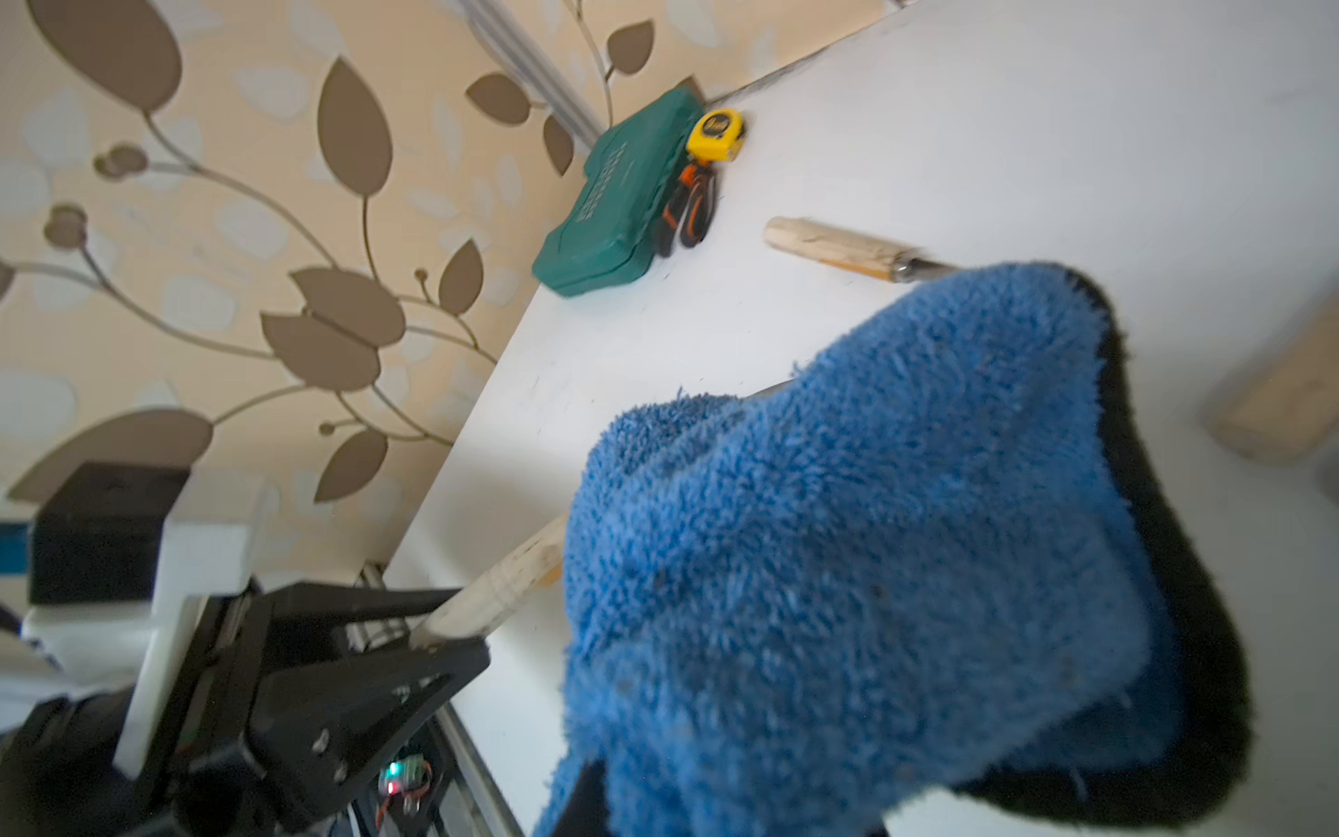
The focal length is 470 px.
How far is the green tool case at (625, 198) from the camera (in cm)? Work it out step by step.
Real span: about 26.5 cm
Edges: (575, 295), (682, 88)
Span in pixels = sqrt((682 - 575)^2 + (295 - 88)^2) = 233 px
Depth = focal length * real span / span in pixels = 470 * 26.5 / 233 = 53.5 cm
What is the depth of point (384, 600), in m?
0.229
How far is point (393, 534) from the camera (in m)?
0.705
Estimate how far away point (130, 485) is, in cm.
15.7
